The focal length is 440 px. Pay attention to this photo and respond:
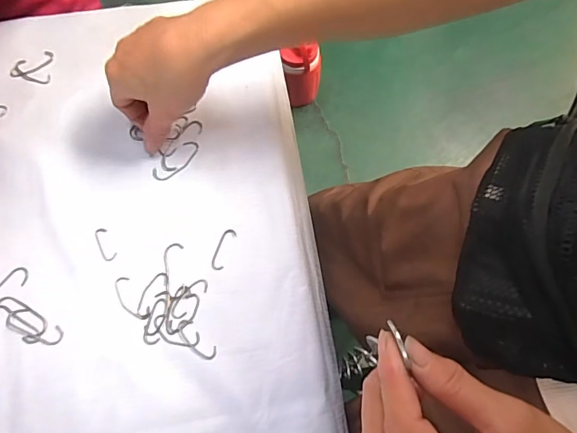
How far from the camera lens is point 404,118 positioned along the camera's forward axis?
4.376 feet

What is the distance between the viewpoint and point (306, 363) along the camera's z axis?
32.6 cm

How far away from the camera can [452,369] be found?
21.0cm

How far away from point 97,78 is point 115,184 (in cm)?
10.6

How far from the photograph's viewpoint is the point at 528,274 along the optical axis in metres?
0.270

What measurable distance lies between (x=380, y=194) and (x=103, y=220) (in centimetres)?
30.4

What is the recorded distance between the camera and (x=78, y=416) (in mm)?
314

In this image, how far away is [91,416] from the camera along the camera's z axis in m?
0.314

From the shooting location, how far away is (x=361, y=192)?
55.0cm

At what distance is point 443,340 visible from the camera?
1.188ft

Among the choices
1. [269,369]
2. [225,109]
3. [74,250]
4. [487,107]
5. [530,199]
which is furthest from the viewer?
[487,107]

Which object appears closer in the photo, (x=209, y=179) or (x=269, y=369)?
(x=269, y=369)

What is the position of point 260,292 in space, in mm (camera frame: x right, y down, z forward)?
(-22, 59, 343)

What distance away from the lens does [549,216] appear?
0.251m

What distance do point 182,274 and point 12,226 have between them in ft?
0.470

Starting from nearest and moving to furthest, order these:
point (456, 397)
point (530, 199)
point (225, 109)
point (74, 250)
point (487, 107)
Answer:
point (456, 397) < point (530, 199) < point (74, 250) < point (225, 109) < point (487, 107)

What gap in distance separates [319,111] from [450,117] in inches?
16.07

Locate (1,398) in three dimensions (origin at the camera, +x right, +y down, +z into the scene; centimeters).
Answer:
(-20.3, 12.9, 31.7)

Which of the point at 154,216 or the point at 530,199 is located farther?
the point at 154,216

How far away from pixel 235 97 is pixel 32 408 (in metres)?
0.291

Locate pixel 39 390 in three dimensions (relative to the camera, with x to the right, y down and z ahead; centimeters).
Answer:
(-17.8, 12.5, 31.9)

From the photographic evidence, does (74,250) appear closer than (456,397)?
No

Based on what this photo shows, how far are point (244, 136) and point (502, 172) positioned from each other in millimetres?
213
